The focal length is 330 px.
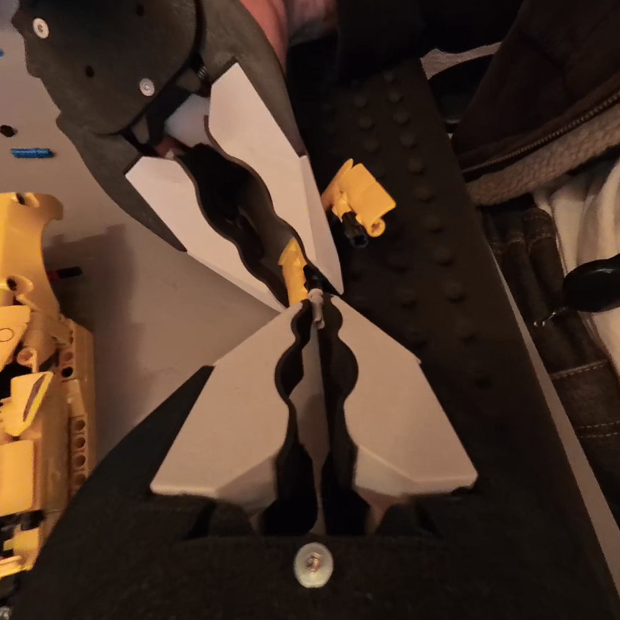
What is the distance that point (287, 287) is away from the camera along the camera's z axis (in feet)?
0.578

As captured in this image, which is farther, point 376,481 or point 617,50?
point 617,50

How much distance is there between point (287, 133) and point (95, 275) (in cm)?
13.9

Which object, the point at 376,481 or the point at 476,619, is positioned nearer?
the point at 476,619

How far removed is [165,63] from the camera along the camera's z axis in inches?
5.35

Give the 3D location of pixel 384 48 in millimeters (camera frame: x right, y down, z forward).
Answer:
(49, -169, 229)

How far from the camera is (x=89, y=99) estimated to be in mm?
144

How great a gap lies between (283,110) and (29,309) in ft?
0.429

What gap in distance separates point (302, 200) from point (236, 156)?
0.033 meters

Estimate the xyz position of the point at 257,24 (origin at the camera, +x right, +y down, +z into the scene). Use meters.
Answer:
(-0.019, -0.105, 0.132)

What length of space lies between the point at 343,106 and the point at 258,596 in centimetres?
26.1

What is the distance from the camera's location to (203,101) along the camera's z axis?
156mm

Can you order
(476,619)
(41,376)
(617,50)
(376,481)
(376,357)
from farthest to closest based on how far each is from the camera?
(617,50) → (41,376) → (376,357) → (376,481) → (476,619)

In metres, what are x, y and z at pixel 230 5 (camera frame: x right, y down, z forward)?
(-0.028, -0.110, 0.131)

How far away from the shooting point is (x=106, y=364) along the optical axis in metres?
0.177

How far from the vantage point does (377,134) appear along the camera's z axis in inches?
8.64

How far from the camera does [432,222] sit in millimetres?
187

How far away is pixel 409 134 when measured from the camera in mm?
216

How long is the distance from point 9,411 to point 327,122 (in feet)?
0.747

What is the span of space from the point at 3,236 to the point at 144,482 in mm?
150

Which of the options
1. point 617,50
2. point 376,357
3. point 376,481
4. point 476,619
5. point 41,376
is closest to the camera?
point 476,619

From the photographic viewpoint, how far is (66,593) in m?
0.048
